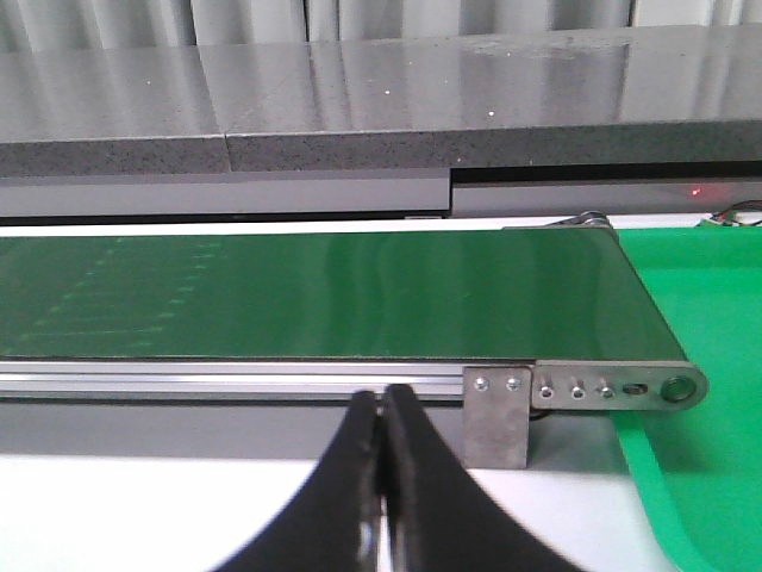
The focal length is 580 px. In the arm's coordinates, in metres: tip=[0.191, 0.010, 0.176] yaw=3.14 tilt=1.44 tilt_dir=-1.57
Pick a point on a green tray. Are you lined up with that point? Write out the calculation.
Green tray: pixel (694, 459)
Going straight down, the gripper lands: below the picture
Error right in the picture: about 0.160 m
Error up in the picture: about 0.144 m
Picture right, in the arm's axes = (cos(yaw), sin(yaw)) = (cos(3.14), sin(3.14)) = (-1.000, 0.002)
Picture up, in the arm's axes = (-sin(yaw), cos(yaw)) = (-0.002, -1.000)
Move = error right * picture right + error up * picture up = 0.160 * (-1.000, 0.002) + 0.144 * (-0.002, -1.000) = (-0.160, -0.144) m
Target = tip + move = (0.191, 0.010) + (-0.160, -0.144) = (0.031, -0.134) m
Length of the move = sqrt((-0.160)^2 + (-0.144)^2) = 0.215 m
Lined up (within 0.02 m)? 0.215 >= 0.02, so no
